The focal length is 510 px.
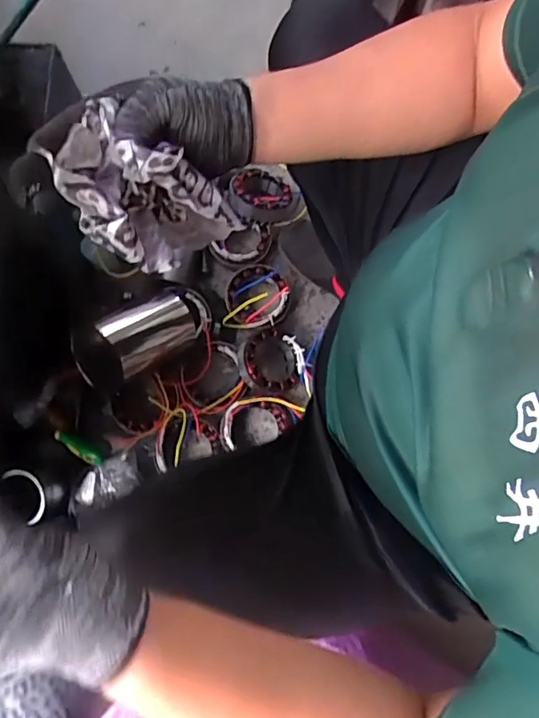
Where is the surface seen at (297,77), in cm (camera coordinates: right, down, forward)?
(2.3, -23.2, 42.4)

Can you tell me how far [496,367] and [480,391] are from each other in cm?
1.8

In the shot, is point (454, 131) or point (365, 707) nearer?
point (365, 707)

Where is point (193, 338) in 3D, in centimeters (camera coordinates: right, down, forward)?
(-13.2, -3.6, 89.2)

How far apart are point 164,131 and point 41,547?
294mm

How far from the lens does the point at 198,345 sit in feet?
2.961

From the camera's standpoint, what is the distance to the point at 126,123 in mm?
365

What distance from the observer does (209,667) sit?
0.305m

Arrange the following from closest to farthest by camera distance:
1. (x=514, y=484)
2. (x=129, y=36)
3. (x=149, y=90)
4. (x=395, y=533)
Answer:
(x=514, y=484) → (x=149, y=90) → (x=395, y=533) → (x=129, y=36)

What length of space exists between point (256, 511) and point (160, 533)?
8.7 centimetres

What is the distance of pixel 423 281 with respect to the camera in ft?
1.270

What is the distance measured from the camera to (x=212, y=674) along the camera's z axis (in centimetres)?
30.3

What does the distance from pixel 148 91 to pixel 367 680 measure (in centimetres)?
43.9

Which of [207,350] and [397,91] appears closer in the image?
[397,91]

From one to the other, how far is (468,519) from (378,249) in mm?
268

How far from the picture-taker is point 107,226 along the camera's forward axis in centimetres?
36.9

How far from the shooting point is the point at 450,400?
1.086ft

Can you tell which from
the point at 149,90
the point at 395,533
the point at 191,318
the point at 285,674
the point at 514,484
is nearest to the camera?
the point at 514,484

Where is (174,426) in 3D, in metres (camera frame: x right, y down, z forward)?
(-0.162, 0.115, 0.877)

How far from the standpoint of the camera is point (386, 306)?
0.421 meters

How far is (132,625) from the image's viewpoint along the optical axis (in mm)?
280

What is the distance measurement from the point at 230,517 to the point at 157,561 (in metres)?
0.073
